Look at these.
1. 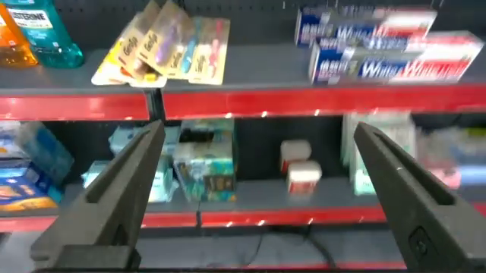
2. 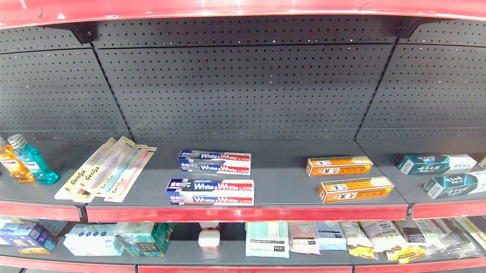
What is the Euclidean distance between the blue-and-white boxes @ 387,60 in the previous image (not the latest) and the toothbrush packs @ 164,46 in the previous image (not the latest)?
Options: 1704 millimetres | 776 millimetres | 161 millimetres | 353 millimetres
353 millimetres

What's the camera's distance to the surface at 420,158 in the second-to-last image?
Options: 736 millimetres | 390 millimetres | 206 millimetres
736 millimetres

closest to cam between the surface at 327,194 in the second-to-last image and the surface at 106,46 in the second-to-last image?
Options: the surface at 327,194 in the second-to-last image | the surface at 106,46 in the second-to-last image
the surface at 106,46 in the second-to-last image

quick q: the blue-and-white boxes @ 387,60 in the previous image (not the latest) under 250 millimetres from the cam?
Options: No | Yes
No

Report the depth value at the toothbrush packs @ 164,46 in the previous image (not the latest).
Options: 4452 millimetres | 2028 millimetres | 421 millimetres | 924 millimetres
421 millimetres

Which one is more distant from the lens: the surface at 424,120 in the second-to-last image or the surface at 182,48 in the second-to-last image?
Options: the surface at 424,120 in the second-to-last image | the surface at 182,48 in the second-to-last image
the surface at 424,120 in the second-to-last image

